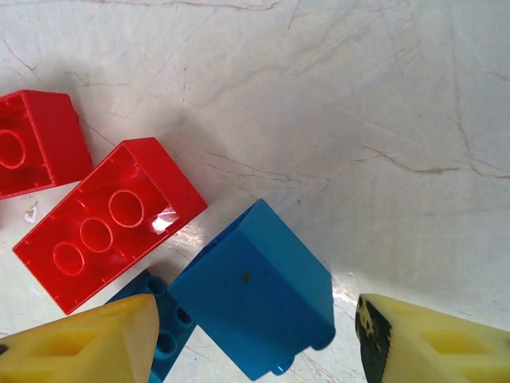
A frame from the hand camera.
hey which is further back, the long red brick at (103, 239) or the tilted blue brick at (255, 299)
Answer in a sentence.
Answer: Out of the long red brick at (103, 239) and the tilted blue brick at (255, 299), the one further from the camera is the long red brick.
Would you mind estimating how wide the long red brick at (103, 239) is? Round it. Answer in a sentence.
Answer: To fit around the long red brick at (103, 239), the fingers should spread 3 cm.
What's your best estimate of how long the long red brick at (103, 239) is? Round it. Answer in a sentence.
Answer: Tip to tip, the long red brick at (103, 239) measures about 7 cm.
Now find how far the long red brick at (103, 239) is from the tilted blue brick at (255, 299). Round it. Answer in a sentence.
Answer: In the real scene, the tilted blue brick at (255, 299) and the long red brick at (103, 239) are separated by 6 cm, point to point.
